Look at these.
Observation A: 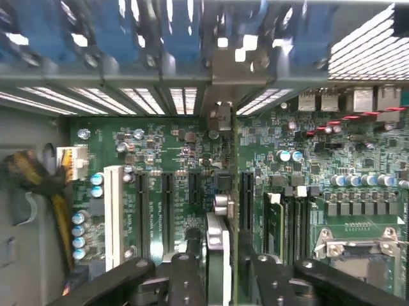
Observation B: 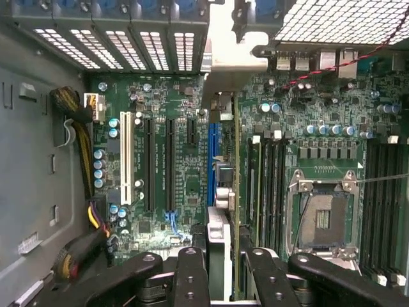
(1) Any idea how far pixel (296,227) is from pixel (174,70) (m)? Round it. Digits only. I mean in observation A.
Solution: 0.17
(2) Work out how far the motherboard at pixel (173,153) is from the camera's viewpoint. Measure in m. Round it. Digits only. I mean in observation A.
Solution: 0.20
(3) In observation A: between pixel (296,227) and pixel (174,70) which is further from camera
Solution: pixel (296,227)
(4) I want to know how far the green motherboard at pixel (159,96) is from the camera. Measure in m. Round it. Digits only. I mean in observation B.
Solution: 0.24
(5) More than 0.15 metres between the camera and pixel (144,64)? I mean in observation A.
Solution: no
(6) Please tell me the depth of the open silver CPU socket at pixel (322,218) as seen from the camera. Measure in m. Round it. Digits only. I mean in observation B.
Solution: 0.26
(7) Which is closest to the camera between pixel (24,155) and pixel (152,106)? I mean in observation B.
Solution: pixel (24,155)
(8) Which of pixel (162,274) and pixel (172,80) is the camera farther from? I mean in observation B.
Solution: pixel (172,80)
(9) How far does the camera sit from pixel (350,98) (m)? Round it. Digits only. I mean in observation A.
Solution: 0.18
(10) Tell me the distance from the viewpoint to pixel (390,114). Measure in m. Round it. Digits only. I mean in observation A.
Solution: 0.18
